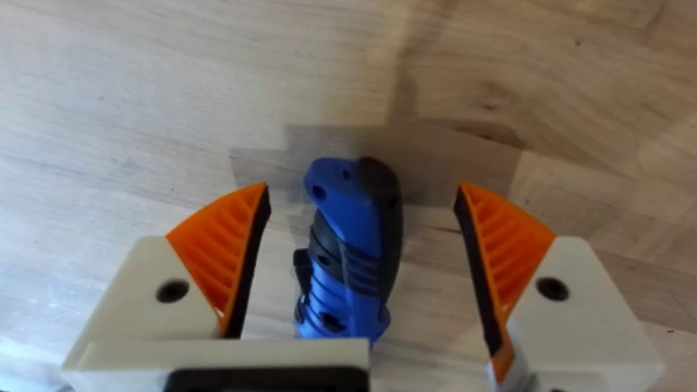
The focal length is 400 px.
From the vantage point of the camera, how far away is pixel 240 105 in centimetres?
18.6

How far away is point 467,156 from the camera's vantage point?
19.1 cm

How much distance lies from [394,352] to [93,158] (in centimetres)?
23.7

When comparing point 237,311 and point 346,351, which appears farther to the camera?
point 237,311

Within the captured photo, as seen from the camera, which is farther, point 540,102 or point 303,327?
point 303,327

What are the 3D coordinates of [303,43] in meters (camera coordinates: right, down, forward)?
(-0.021, -0.062, 0.166)

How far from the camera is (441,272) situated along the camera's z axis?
0.243 meters

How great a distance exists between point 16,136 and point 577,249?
0.874ft

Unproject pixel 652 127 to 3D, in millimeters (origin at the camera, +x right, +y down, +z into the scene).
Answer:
(131, -27, 174)

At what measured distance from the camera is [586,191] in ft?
0.645

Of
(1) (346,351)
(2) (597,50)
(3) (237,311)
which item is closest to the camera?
(1) (346,351)

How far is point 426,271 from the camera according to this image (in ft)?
0.798

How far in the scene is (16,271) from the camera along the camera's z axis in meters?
0.281

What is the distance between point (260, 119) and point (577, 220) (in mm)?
170

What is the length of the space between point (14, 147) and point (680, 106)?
0.323 m

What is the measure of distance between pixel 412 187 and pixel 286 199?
68mm

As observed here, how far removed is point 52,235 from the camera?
25.5 cm

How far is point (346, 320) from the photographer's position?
217 millimetres

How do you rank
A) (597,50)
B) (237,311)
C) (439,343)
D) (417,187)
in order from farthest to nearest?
1. (439,343)
2. (417,187)
3. (597,50)
4. (237,311)

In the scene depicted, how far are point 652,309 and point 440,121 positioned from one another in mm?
192

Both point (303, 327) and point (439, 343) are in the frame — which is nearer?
point (303, 327)

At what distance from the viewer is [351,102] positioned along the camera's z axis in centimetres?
18.0

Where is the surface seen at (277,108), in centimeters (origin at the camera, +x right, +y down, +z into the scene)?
(-3.5, -3.8, 18.5)
